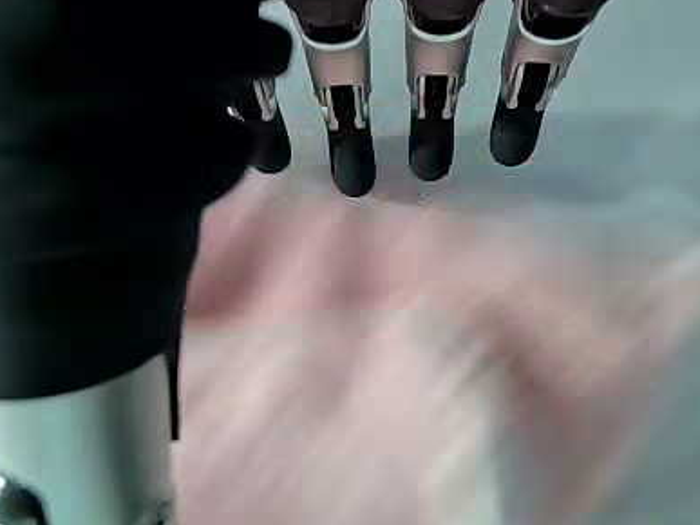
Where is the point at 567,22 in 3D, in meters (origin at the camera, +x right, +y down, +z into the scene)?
(0.050, -0.055, 0.130)

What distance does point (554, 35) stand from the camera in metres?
0.14

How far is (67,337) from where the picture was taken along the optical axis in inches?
2.48

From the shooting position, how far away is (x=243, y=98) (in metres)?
0.15

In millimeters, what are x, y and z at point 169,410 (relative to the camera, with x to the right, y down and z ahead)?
(-27, 22, 88)

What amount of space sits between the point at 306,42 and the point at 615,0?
146mm

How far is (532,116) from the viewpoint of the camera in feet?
0.54

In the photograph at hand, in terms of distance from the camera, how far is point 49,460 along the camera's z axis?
71mm

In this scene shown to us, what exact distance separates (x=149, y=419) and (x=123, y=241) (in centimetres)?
3.1

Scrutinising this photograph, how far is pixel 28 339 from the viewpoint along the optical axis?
6.2 cm

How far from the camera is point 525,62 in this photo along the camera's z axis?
0.14 meters

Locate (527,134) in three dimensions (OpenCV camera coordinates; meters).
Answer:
(0.052, -0.037, 0.166)

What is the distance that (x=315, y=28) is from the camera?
0.455 feet

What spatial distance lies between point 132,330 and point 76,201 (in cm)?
1.8

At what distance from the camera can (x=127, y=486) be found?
0.08m
